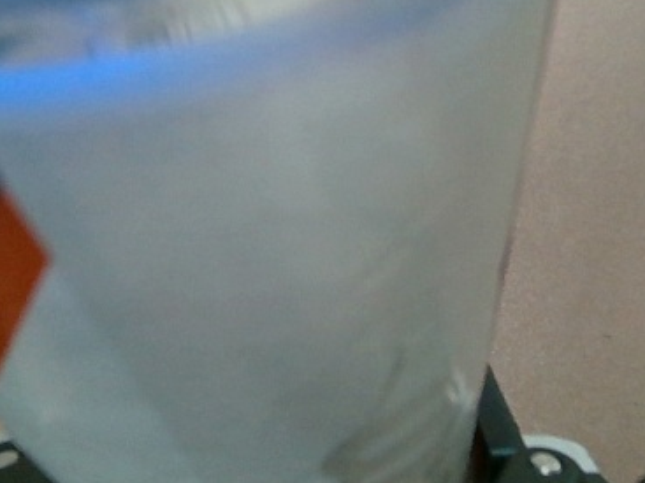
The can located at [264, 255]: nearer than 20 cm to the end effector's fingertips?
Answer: Yes.
